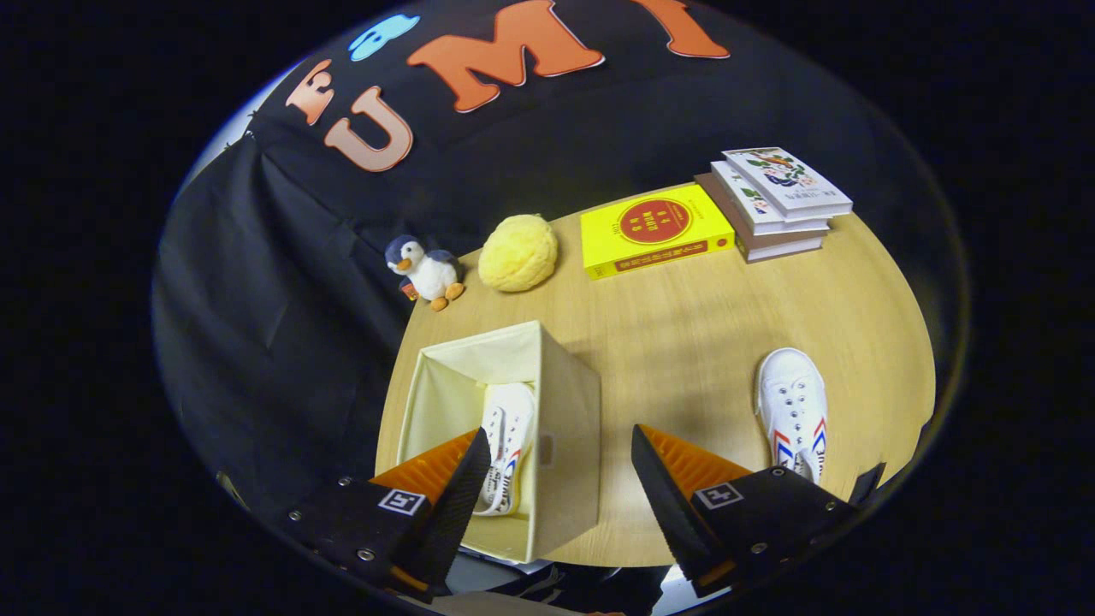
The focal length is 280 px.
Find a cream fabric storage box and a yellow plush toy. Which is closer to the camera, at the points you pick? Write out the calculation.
Cream fabric storage box: pixel (515, 353), depth: about 32.9 cm
Yellow plush toy: pixel (518, 253), depth: about 49.3 cm
Compare the depths: 32.9 < 49.3
Answer: cream fabric storage box
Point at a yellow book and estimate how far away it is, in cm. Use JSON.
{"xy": [667, 225], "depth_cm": 45.4}
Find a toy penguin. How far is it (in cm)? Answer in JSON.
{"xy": [431, 268], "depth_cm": 62.6}
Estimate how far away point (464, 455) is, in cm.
10.9
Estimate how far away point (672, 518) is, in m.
0.067
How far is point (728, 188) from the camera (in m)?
0.415
